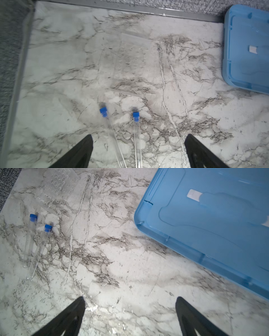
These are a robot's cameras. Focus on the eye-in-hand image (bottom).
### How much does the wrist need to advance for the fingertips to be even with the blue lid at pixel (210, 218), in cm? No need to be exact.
13 centimetres

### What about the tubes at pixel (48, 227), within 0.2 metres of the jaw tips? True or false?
false

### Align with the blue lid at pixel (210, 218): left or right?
right

